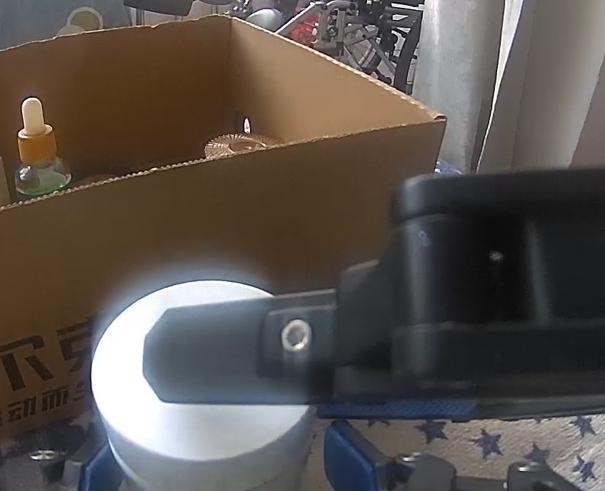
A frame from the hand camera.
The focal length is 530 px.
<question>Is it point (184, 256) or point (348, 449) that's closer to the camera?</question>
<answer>Point (348, 449).</answer>
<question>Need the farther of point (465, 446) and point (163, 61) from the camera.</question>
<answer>Point (163, 61).</answer>
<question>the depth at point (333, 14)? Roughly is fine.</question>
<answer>131 cm.</answer>
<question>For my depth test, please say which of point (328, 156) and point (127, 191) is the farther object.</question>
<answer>Point (328, 156).</answer>
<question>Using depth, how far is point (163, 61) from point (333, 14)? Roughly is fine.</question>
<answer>106 cm.</answer>
